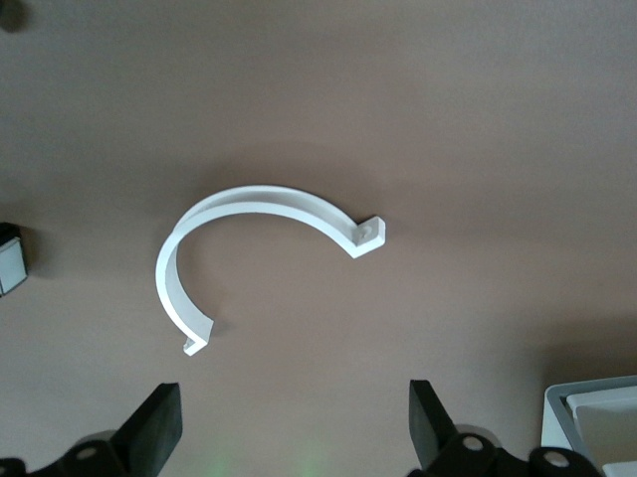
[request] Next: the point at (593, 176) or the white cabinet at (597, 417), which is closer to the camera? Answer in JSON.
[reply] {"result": "point at (593, 176)"}
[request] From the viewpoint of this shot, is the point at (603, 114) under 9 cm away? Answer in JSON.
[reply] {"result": false}
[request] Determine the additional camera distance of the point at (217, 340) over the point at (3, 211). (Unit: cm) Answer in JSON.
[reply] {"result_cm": 7.8}
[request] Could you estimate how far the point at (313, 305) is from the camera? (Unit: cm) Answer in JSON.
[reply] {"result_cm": 32.3}
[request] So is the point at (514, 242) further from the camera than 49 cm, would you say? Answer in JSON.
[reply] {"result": false}
